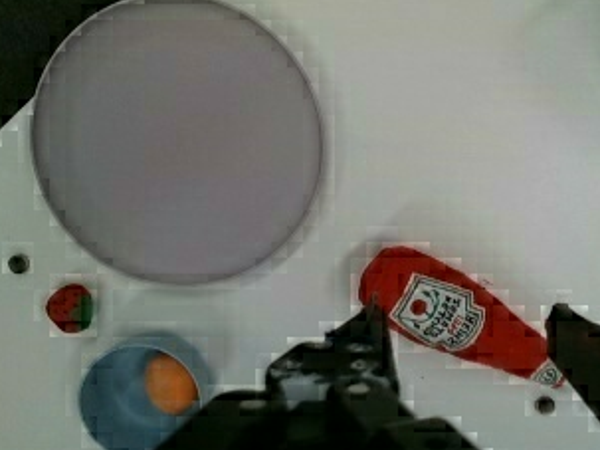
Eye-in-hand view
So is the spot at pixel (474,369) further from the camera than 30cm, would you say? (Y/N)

Y

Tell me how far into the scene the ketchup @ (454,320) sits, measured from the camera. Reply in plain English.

The ketchup @ (454,320) appears at a camera distance of 49.6cm.

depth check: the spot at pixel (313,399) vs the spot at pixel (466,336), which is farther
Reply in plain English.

Of the spot at pixel (313,399) and the spot at pixel (466,336), the one with the larger depth is the spot at pixel (466,336).

